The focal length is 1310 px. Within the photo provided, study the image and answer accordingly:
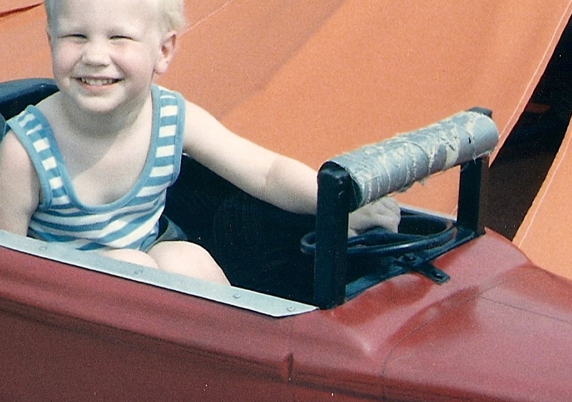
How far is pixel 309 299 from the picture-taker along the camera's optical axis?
2492 mm

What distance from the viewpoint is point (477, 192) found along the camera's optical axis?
2243 millimetres

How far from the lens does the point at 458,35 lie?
3.29 metres

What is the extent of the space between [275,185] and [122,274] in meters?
0.45

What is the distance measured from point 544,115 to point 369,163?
232cm

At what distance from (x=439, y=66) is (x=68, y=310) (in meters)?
1.48

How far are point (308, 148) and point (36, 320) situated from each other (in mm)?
1347

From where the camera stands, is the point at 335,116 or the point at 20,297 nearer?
the point at 20,297

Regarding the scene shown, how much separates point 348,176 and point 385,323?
23cm

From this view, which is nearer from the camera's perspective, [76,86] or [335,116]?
[76,86]

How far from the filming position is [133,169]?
240cm

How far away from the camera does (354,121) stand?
3321mm

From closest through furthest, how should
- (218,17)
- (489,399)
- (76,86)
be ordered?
(489,399), (76,86), (218,17)

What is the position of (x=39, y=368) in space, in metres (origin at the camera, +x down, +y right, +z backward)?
(0.28, -0.40, -2.14)

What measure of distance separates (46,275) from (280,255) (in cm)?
54

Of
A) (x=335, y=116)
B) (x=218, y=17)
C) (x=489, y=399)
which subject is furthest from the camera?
(x=218, y=17)

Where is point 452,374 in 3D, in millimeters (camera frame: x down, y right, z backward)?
(244, 233, -1862)

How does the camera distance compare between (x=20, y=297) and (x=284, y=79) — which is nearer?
(x=20, y=297)

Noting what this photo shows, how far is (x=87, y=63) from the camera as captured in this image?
220 centimetres

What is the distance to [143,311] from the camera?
6.69ft

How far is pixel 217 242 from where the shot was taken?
8.42 ft

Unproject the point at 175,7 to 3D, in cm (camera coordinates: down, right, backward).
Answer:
(-34, -20, -230)

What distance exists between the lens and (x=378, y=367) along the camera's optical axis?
1891 millimetres
